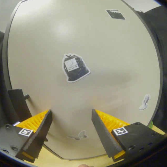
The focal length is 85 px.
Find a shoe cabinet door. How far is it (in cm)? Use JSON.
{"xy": [85, 44], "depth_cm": 12.7}
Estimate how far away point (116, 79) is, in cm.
12.8
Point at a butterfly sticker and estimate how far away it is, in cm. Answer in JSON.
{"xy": [78, 137], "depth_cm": 13.8}
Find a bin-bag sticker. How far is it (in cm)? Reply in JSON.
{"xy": [75, 67], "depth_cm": 12.9}
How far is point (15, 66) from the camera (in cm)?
13.5
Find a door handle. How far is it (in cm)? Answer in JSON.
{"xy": [19, 104], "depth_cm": 9.8}
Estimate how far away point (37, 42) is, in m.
0.131
